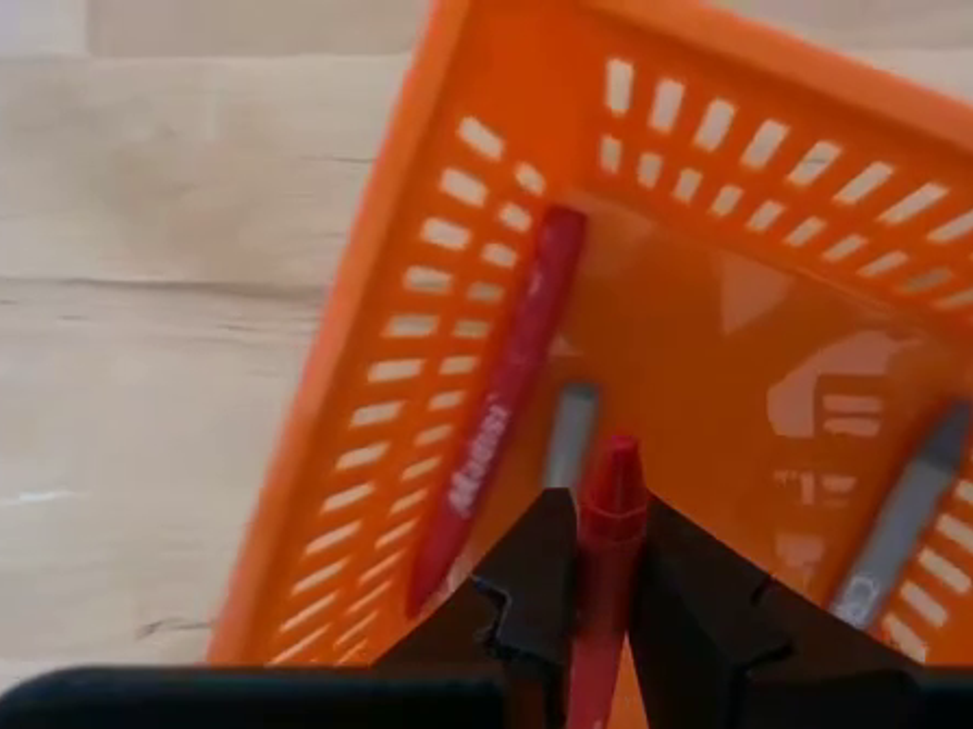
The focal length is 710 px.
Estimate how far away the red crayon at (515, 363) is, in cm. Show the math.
Real span: about 8.3 cm
Edge pixels: (426, 601), (573, 210)
Span in pixels = sqrt((573 - 426)^2 + (601 - 210)^2) = 418 px
Depth = focal length * real span / span in pixels = 710 * 8.3 / 418 = 14.1 cm
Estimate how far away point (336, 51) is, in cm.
14.0
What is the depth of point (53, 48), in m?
0.15
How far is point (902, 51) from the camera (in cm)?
12.5
